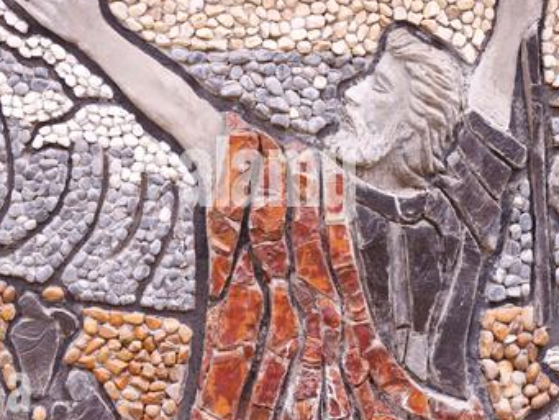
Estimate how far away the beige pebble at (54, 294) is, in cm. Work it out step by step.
Edges: (41, 294), (65, 294)
Real size ≈ 6.5 cm
Apparent size = 65 - 41 = 24 px
Focal length ≈ 1230 px
Distance from the camera = focal length * real size / apparent size = 1230 * 6.5 / 24 = 333.1 cm
